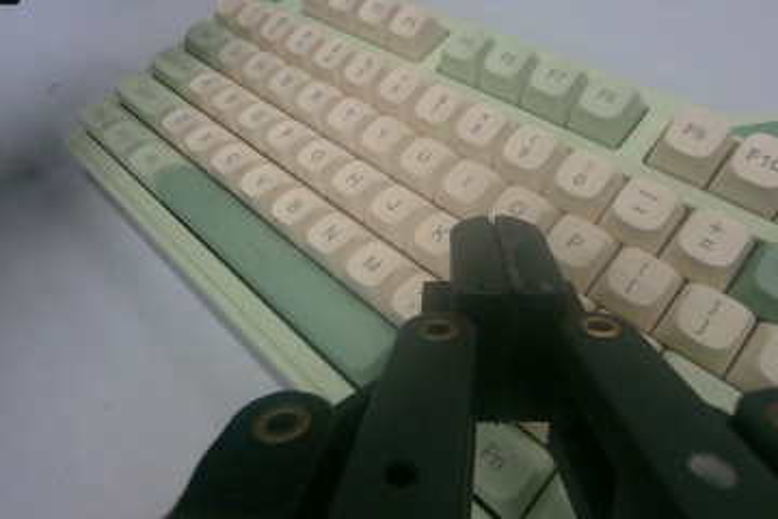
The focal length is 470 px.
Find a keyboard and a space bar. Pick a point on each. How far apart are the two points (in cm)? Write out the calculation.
Keyboard: at (338, 124), depth ≈ 16.6 cm
Space bar: at (344, 329), depth ≈ 12.8 cm
Difference in the image plane ≈ 6.8 cm
Depth difference = 16.6 - 12.8 = 3.8 cm
Straight-line distance = √(difference in the image plane² + depth difference²) = √(6.8² + 3.8²) = 7.8 cm
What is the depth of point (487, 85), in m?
0.163
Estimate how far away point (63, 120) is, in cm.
24.7
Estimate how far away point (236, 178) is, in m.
0.162
